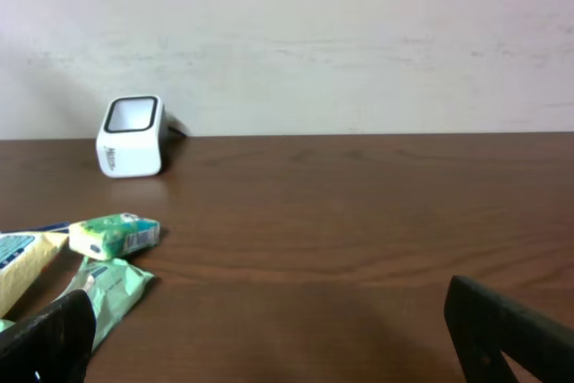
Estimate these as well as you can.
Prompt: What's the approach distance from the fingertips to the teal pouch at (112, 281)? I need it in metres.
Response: 0.157 m

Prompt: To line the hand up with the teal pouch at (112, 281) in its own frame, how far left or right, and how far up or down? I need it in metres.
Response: 0.126 m left, 0.118 m down

